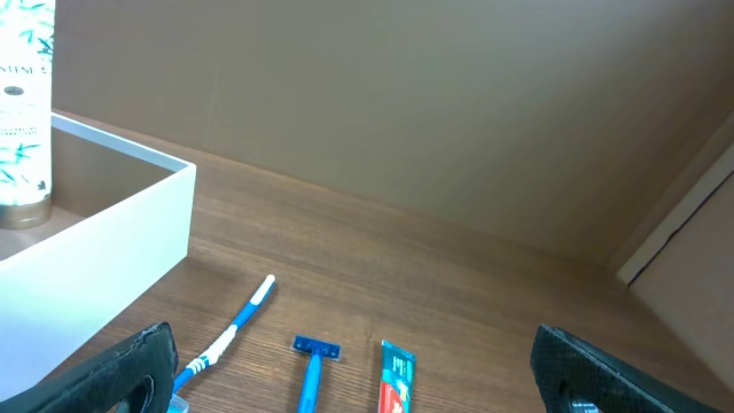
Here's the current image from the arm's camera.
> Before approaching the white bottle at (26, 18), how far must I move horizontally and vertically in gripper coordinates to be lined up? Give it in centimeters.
left by 26.2, up by 8.4
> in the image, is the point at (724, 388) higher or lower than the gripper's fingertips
lower
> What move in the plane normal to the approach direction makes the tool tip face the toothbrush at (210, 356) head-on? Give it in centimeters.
left by 11.4, down by 14.5
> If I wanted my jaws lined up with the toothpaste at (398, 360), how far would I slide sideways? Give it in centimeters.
right by 3.0
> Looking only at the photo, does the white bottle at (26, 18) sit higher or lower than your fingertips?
higher
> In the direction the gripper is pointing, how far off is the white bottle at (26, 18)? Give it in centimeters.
24.6
